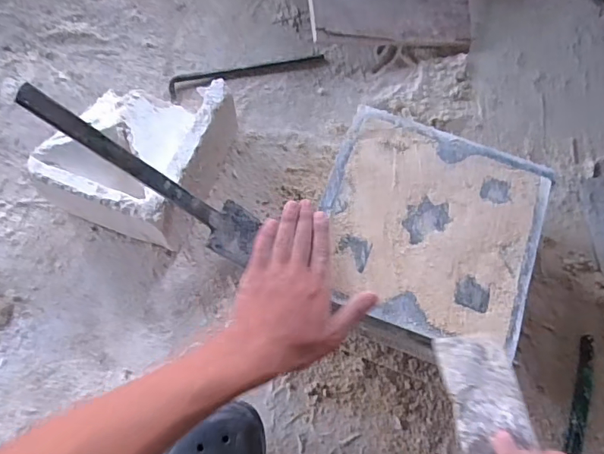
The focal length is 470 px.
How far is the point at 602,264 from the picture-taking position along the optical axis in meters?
0.626

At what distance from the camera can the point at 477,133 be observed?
0.691 m

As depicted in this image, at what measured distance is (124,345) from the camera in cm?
54.6

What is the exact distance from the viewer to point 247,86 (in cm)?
69.0

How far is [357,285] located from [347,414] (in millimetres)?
181

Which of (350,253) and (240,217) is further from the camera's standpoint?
(240,217)

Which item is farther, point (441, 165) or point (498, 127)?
point (498, 127)

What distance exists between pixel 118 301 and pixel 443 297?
378 mm

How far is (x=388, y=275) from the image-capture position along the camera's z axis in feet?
1.540

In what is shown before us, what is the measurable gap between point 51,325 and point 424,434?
18.17 inches

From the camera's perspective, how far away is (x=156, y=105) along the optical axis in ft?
1.947

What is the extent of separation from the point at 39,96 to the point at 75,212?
0.709 ft

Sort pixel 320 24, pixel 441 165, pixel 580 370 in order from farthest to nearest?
pixel 320 24 → pixel 580 370 → pixel 441 165

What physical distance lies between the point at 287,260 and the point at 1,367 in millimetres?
371

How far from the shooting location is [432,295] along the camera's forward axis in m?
0.466

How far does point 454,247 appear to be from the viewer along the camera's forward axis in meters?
0.485

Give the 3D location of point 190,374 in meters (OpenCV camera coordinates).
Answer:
(-0.080, 0.107, 0.332)

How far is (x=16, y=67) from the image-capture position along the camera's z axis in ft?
2.297

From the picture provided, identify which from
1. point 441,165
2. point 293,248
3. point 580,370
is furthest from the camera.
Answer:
point 580,370

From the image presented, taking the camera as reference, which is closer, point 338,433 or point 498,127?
point 338,433

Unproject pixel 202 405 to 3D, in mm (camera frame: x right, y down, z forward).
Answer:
(-70, 127, 324)

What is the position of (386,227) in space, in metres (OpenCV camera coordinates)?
(0.088, 0.001, 0.489)

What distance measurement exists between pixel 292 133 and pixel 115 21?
1.076ft
